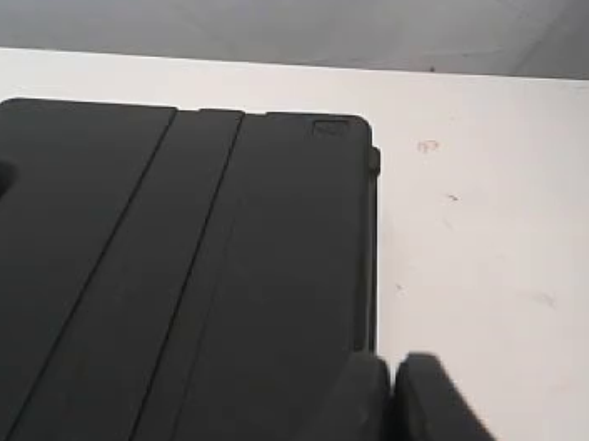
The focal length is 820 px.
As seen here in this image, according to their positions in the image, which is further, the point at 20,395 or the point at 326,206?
the point at 326,206

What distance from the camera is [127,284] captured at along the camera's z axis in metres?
0.344

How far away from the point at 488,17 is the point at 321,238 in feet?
2.133

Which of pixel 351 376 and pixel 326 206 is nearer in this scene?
pixel 351 376

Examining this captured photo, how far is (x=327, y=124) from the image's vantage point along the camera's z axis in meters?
0.464

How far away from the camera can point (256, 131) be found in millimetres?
458

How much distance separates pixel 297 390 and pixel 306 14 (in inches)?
28.63

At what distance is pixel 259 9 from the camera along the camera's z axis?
95.4 centimetres

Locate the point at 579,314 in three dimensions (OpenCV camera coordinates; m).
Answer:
(0.149, 0.050, 0.419)

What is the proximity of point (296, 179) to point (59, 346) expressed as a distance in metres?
0.147

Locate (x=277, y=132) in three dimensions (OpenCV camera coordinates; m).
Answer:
(-0.009, -0.048, 0.456)

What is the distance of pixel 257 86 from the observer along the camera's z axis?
25.84 inches

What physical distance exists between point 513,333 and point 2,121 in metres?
0.296

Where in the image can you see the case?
(115, 309)

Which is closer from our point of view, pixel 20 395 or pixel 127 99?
pixel 20 395

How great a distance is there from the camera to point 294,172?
418mm

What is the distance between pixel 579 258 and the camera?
0.462 metres

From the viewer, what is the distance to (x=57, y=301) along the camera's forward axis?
0.337 metres
